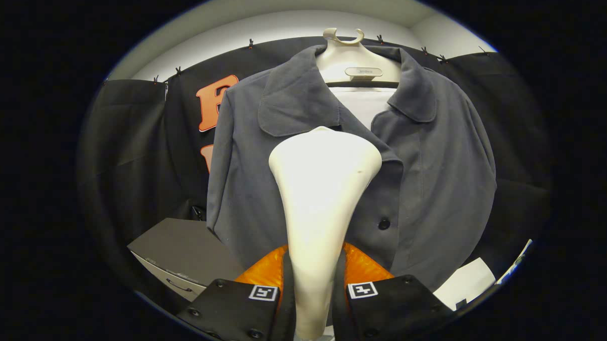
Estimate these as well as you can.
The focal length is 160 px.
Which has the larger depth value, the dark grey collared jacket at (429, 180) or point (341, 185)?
dark grey collared jacket at (429, 180)

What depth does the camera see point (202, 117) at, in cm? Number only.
78.3

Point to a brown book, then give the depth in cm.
Brown book not found.

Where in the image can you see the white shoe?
Not in this picture.

